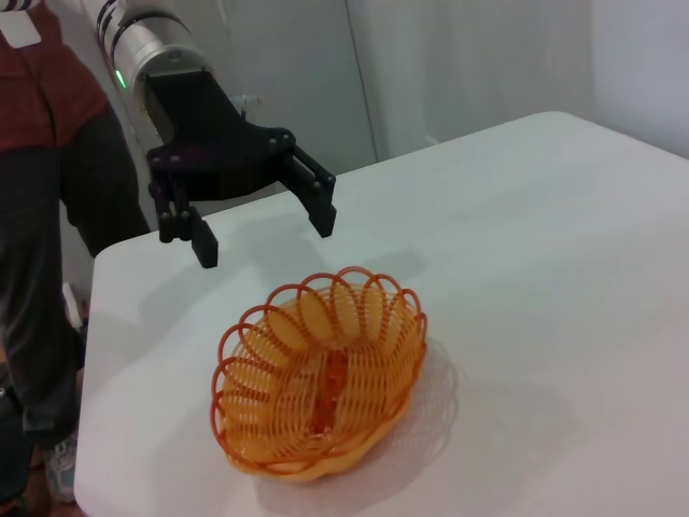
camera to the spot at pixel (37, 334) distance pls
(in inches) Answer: Approximately 52.9 inches.
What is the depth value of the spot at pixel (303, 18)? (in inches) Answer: I'd say 77.2 inches.
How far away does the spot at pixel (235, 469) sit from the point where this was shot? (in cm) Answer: The spot at pixel (235, 469) sits about 42.4 centimeters away.
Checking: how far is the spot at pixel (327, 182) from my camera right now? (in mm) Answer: It's 427 millimeters away.
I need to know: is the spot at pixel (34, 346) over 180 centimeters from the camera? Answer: no
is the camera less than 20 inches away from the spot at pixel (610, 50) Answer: no
